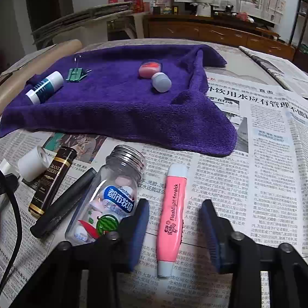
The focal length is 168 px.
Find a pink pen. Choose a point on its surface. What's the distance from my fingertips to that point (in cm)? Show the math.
Where the fingertips would meet: pixel (176, 208), depth ~ 12.9 cm
Pink pen: pixel (173, 213), depth ~ 11.3 cm
Forward = object depth - fingertip depth = 11.3 - 12.9 = -1.6 cm
Right of the fingertips ~ -0.2 cm
Down from the fingertips ~ -0.1 cm
Total distance = sqrt(forward**2 + right**2 + down**2) = sqrt((-1.6)**2 + (-0.2)**2 + (-0.1)**2) = 1.6 cm
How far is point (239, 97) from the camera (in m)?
0.220
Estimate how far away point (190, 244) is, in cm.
11.1
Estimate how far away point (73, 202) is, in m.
0.114
